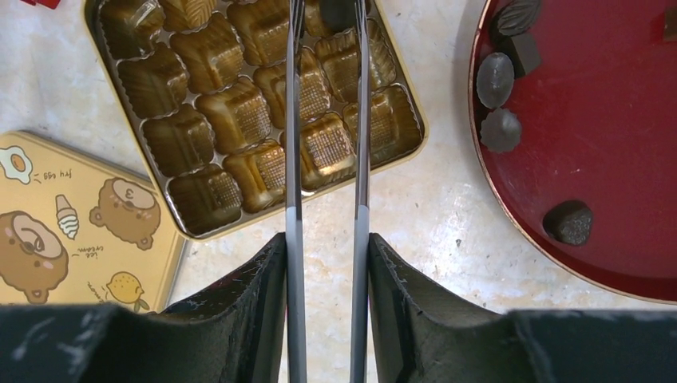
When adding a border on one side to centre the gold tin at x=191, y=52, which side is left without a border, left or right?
right
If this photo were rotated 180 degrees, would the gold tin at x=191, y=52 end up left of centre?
no
